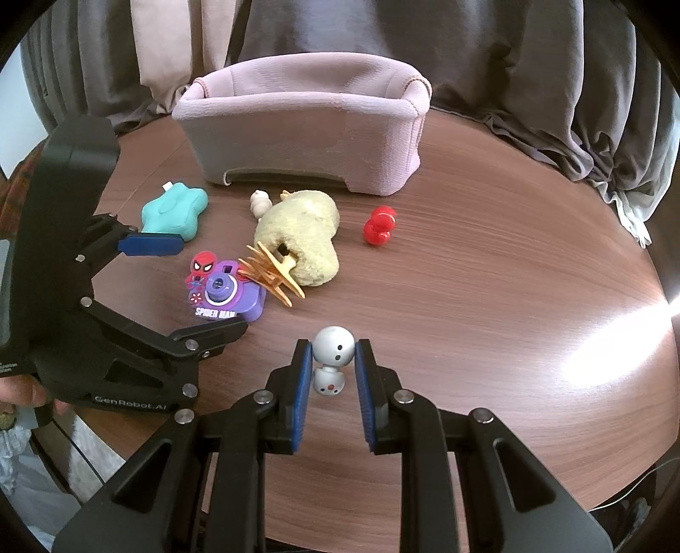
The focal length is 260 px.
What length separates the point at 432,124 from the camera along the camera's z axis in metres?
0.356

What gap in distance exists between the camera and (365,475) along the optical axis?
0.119 metres

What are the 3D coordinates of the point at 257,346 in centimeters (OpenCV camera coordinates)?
(-5.0, 4.6, 16.4)

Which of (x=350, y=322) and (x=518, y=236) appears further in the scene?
(x=518, y=236)

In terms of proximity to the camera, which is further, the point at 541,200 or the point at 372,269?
the point at 541,200

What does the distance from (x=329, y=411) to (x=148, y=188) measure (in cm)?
34.3

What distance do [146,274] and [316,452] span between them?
0.670ft

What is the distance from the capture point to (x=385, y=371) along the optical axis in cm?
9.5

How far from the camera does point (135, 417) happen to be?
13.0 centimetres

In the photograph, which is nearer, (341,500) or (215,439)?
(215,439)

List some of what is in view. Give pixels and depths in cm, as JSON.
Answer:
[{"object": "round wood-grain table", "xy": [489, 298], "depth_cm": 18.1}, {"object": "red toy", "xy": [379, 226], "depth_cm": 18.7}, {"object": "pink fabric basket", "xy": [306, 132], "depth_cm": 18.0}]

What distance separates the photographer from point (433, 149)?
0.304 metres

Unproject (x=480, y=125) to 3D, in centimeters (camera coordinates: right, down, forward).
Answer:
(27.8, -28.9, 37.8)

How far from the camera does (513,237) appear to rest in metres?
0.217

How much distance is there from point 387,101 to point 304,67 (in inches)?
6.31

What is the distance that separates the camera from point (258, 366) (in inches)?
6.16

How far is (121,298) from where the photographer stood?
18.2 centimetres
